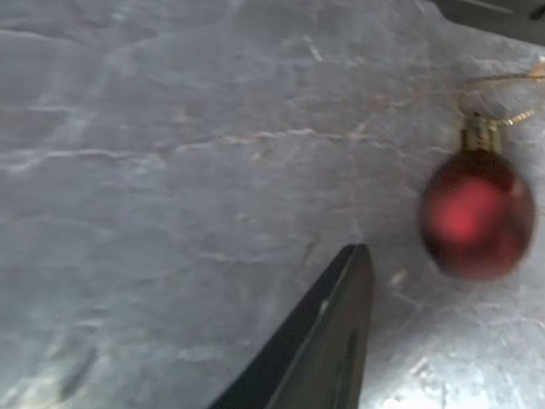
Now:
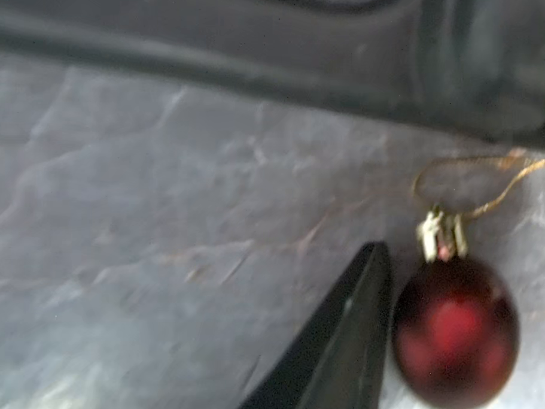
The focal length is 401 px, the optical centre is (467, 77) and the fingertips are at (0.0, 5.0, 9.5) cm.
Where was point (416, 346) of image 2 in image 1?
[443, 217]
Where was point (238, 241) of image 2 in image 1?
[298, 129]
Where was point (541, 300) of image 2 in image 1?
out of view
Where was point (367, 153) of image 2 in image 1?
[411, 57]
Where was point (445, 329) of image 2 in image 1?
[470, 204]
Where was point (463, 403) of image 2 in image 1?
[483, 273]
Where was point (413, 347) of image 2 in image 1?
[440, 217]
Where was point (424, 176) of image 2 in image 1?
[461, 85]
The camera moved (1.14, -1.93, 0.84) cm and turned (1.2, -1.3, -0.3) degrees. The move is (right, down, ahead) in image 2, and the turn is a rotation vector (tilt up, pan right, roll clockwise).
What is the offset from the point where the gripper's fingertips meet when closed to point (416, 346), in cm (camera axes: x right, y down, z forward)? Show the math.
Match in image 1: (443, 217)
Lens distortion: small
Corrected for the turn = (443, 217) rotated by (-1.2, 1.3, 0.3) degrees = (451, 226)
Parallax in y = 226 - 346 = -120 px
Pixels from centre = 226 - 77 = 149 px
Depth = (focal length * move down - pixels from centre * move ahead) / parallax = (401 * (-1.93) - 149 * 0.84) / (-120) = (-773.93 - 125.16) / (-120) = -899.09 / (-120) = 7.5 cm
Right of the camera ~ -1.0 cm
Down from the camera ~ 4.7 cm
From the fingertips = (right, down, depth) - fingertips = (-1.0, 4.7, 7.5) - (0.0, 5.0, 9.5) = (-1.0, -0.3, -2.0) cm
If I closed now, would that point be between the fingertips? maybe
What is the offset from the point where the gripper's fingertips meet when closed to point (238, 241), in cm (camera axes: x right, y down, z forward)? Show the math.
Match in image 1: (298, 129)
Lens distortion: small
Corrected for the turn = (298, 129) rotated by (-1.2, 1.3, 0.3) degrees = (308, 136)
Parallax in y = 136 - 241 = -105 px
Pixels from centre = 136 - 77 = 59 px
Depth = (focal length * move down - pixels from centre * move ahead) / parallax = (401 * (-1.93) - 59 * 0.84) / (-105) = (-773.93 - 49.56) / (-105) = -823.49 / (-105) = 7.8 cm
Right of the camera ~ -4.5 cm
Down from the camera ~ 3.0 cm
From the fingertips = (right, down, depth) - fingertips = (-4.5, 3.0, 7.8) - (0.0, 5.0, 9.5) = (-4.5, -2.0, -1.7) cm
If I closed now, would that point be between the fingertips? no
